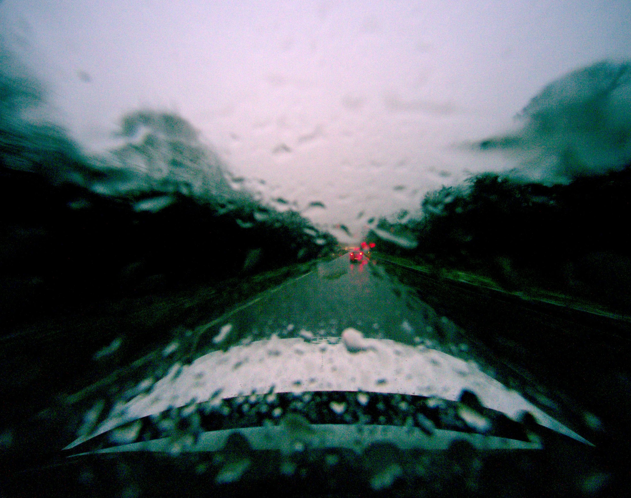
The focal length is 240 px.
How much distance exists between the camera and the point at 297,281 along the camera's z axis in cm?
1238

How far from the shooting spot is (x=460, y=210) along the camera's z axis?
25927 mm

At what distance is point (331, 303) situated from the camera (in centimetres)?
715

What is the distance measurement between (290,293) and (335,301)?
2.18 meters

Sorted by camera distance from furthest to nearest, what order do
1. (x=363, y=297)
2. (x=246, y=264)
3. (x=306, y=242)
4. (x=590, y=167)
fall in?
(x=306, y=242), (x=246, y=264), (x=590, y=167), (x=363, y=297)

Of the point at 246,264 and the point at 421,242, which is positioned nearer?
the point at 246,264

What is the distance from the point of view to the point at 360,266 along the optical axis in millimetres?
29554

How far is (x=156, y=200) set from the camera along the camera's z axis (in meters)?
15.2

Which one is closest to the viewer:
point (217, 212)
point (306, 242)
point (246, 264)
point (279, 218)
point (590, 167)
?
point (590, 167)

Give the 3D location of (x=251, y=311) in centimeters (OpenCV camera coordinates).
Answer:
(-187, 171, 641)

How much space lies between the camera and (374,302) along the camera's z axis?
726 centimetres

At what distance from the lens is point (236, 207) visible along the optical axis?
2033cm

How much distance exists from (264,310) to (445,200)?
2841 cm

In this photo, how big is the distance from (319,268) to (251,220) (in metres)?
9.00

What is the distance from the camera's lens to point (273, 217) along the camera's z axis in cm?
2874

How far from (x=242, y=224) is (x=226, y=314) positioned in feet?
52.7

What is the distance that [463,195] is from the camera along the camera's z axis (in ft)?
88.0

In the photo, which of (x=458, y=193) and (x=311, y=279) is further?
(x=458, y=193)

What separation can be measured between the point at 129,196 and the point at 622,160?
2552 centimetres

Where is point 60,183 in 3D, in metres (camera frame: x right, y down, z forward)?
(-8.40, -2.05, 7.64)

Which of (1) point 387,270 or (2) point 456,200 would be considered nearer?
(1) point 387,270

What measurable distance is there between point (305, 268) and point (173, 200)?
11871 mm

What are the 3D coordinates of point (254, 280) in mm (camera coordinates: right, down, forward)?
(-3780, 1853, 13682)
